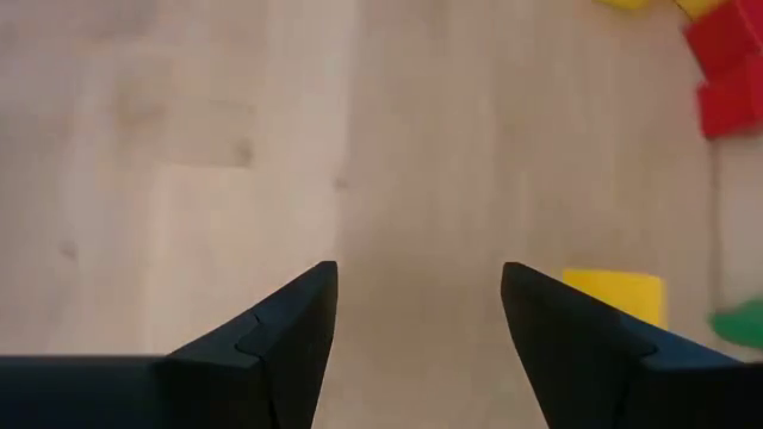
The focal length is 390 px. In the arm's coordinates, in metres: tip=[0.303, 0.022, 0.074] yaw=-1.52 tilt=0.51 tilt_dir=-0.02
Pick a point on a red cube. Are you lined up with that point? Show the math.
Red cube: pixel (724, 35)
Where the gripper would land: (400, 283)
Error right in the image ≈ 0.156 m
Error up in the image ≈ 0.118 m
Image right, in the arm's axes = (cos(yaw), sin(yaw)) = (cos(-1.52), sin(-1.52)) = (0.051, -0.999)
Image up, in the arm's axes = (-sin(yaw), cos(yaw)) = (0.999, 0.051)
Move = error right · image right + error up · image up = 0.156 · (0.051, -0.999) + 0.118 · (0.999, 0.051) = (0.126, -0.150) m
Goal = tip + move = (0.303, 0.022) + (0.126, -0.150) = (0.429, -0.128) m
Length of the move = √(0.126² + (-0.150)²) = 0.196 m
Lined up (within 0.02 m)? 0.196 ≥ 0.02, so no
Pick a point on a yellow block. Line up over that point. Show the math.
Yellow block: pixel (628, 291)
Where the gripper would land: (400, 283)
Error right in the image ≈ 0.092 m
Error up in the image ≈ -0.004 m
Image right, in the arm's axes = (cos(yaw), sin(yaw)) = (cos(-1.52), sin(-1.52)) = (0.051, -0.999)
Image up, in the arm's axes = (-sin(yaw), cos(yaw)) = (0.999, 0.051)
Move = error right · image right + error up · image up = 0.092 · (0.051, -0.999) + (-0.004) · (0.999, 0.051) = (0.001, -0.092) m
Goal = tip + move = (0.303, 0.022) + (0.001, -0.092) = (0.304, -0.070) m
Length of the move = √(0.001² + (-0.092)²) = 0.092 m
Lined up to begin with (within 0.02 m)? 0.092 ≥ 0.02, so no
